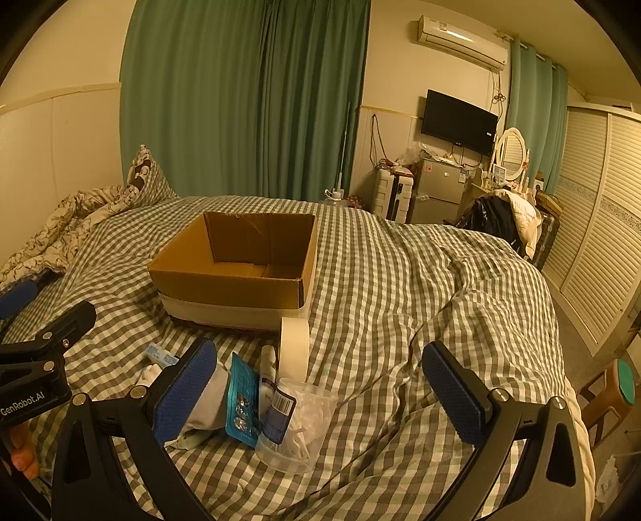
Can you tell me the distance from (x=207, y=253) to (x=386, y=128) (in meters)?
2.058

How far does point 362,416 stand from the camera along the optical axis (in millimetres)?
245

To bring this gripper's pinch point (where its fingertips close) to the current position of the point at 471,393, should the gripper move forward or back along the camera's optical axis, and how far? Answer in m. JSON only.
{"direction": "back", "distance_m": 0.066}

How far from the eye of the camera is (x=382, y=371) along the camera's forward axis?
0.988ft

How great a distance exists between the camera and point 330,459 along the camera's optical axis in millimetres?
199

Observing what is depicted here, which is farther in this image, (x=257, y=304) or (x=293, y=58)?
(x=293, y=58)

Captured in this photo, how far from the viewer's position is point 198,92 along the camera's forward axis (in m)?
1.041

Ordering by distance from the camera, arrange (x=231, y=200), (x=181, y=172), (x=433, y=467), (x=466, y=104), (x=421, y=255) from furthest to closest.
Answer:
(x=466, y=104)
(x=181, y=172)
(x=231, y=200)
(x=421, y=255)
(x=433, y=467)

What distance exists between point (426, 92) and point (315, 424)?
2.428 meters

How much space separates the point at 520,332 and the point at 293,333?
0.395m

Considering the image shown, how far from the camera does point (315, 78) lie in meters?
1.772

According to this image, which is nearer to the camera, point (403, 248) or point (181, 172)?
point (403, 248)

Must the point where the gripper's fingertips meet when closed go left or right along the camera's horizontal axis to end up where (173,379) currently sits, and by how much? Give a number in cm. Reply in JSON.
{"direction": "left", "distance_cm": 5.2}

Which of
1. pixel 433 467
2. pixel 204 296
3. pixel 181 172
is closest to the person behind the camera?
pixel 433 467

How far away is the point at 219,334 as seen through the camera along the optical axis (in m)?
0.337

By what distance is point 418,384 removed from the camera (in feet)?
0.887

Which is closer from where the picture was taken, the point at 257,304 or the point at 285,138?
the point at 257,304

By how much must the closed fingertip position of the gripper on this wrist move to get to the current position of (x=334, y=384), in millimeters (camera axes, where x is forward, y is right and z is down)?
(155, 17, 107)

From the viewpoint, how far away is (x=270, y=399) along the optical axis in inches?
9.27

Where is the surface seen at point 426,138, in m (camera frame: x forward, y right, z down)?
(1.847, 0.955, -1.168)

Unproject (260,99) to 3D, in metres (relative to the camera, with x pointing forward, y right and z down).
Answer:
(1.861, -0.557, -1.580)

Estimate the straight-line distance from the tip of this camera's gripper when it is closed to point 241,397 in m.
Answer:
0.153

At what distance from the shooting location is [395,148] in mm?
1963

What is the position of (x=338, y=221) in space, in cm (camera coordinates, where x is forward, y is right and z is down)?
(63.8, 4.7, -12.3)

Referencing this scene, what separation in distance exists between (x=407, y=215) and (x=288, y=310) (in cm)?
185.2

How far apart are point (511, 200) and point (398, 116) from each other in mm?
1329

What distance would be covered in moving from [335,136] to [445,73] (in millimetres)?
1266
